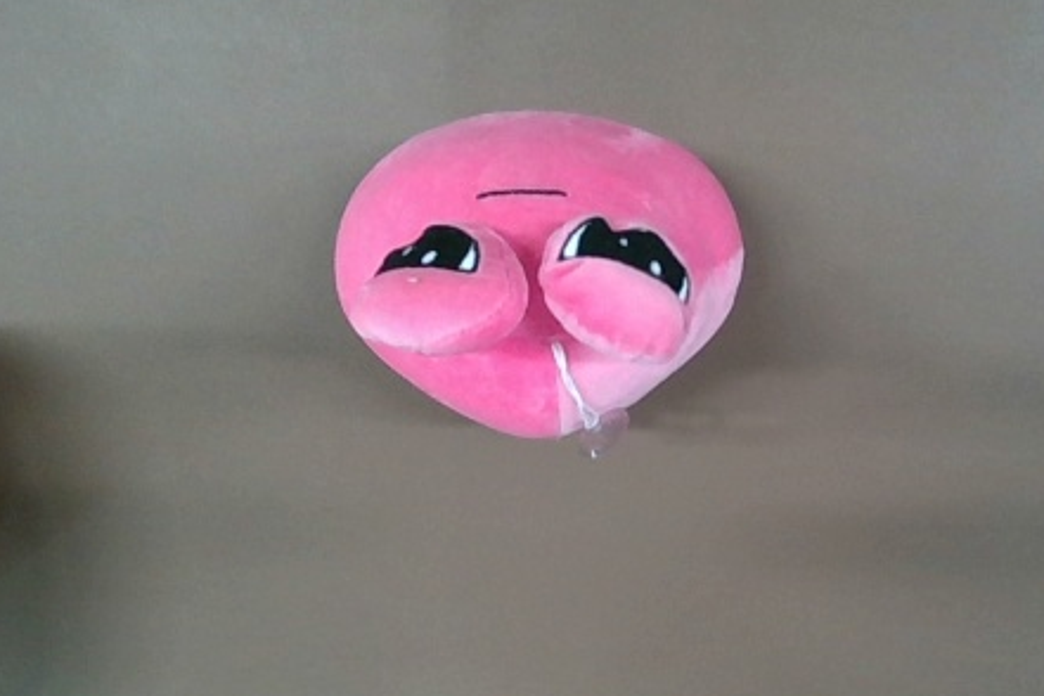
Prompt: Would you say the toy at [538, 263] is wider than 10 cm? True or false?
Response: true

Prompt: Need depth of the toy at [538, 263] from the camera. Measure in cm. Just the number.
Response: 34.6

